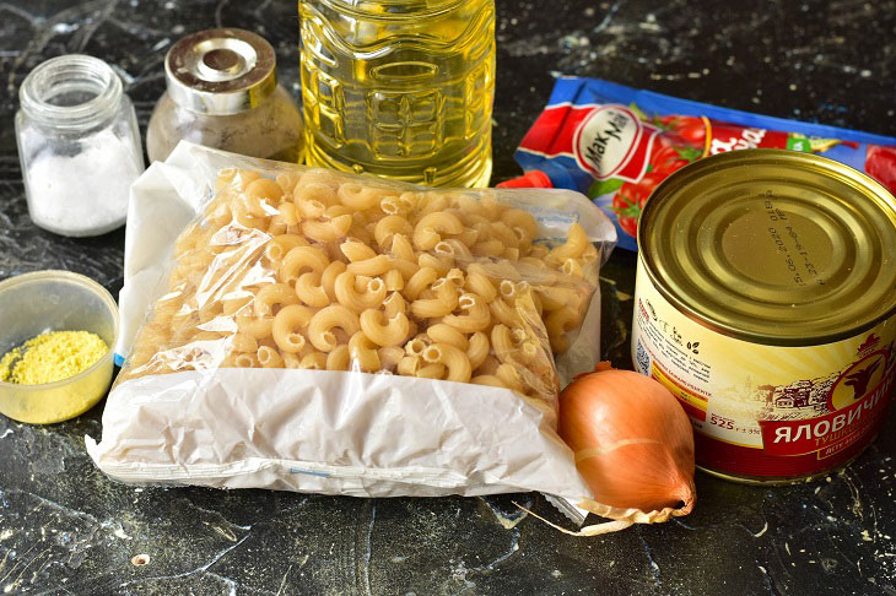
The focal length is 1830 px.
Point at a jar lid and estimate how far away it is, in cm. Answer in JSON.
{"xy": [220, 71], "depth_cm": 78.9}
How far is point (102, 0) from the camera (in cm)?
94.3
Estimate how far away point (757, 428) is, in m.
0.707
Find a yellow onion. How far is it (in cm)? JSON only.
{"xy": [630, 443], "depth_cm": 69.7}
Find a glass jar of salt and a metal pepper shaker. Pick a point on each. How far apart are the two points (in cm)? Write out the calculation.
Glass jar of salt: at (76, 146), depth ≈ 82.0 cm
Metal pepper shaker: at (225, 98), depth ≈ 78.5 cm
Difference in the image plane ≈ 7.3 cm
Depth difference = 82.0 − 78.5 = 3.5 cm
Distance = √(difference in the image plane² + depth difference²) = √(7.3² + 3.5²) = 8.1 cm
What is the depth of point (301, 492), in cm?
72.9
